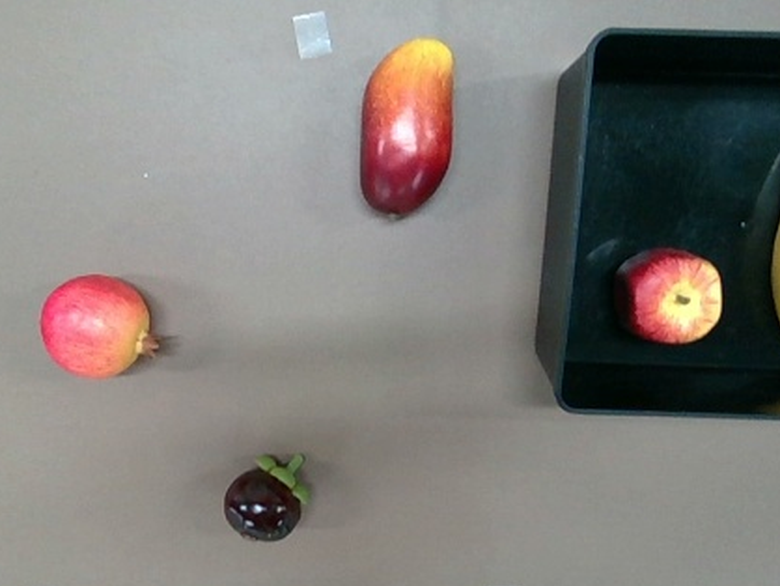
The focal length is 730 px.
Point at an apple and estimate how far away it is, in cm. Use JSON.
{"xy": [665, 288], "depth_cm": 49.8}
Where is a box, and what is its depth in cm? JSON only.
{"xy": [685, 129], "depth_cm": 53.3}
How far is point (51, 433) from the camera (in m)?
0.606
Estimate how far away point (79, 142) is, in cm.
55.1
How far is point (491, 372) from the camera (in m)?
0.577
